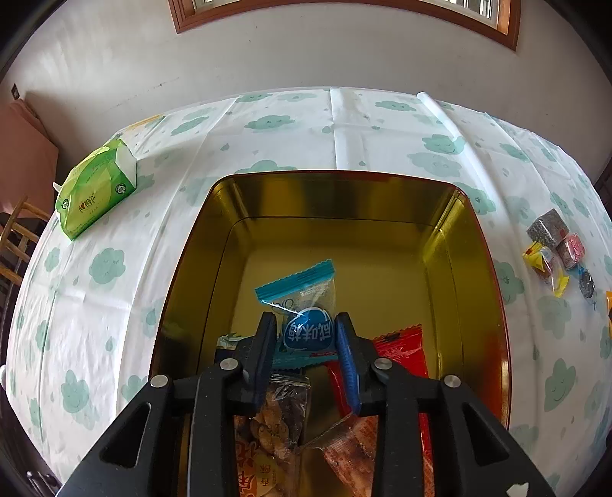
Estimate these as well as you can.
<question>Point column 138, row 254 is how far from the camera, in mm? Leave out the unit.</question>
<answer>186</answer>
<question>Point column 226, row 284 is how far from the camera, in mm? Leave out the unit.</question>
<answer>162</answer>
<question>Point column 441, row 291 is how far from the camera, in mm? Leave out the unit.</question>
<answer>148</answer>
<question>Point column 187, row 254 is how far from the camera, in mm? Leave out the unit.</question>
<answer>123</answer>
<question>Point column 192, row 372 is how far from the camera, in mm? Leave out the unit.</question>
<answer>125</answer>
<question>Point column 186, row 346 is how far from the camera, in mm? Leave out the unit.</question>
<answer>122</answer>
